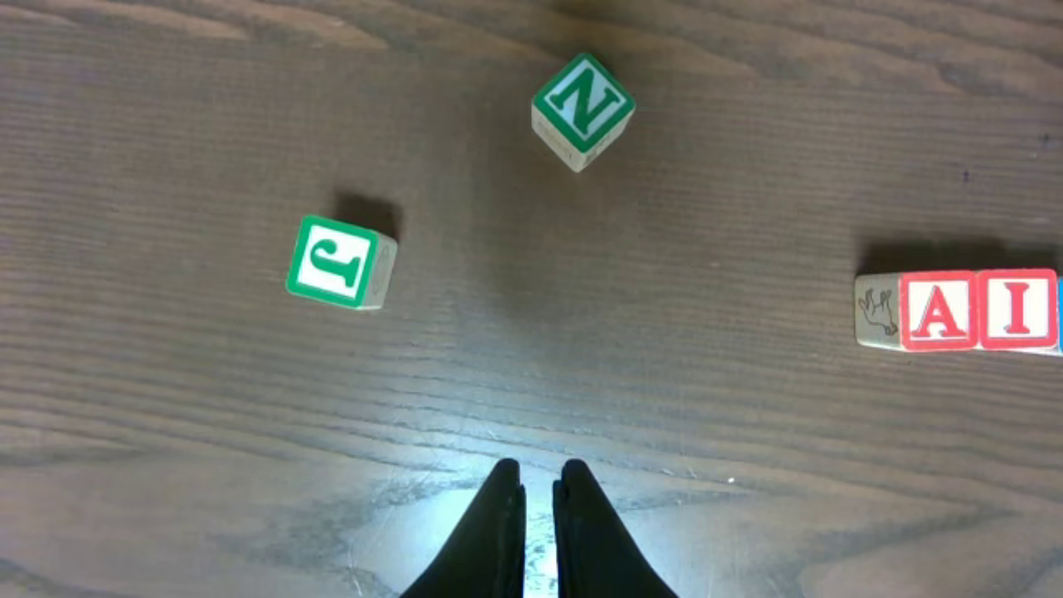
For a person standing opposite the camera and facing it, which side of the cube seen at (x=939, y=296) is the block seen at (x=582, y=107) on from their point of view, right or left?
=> right
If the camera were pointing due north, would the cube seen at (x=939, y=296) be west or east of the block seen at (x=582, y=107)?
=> east
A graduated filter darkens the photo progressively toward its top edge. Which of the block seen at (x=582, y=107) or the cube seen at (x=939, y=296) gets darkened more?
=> the block
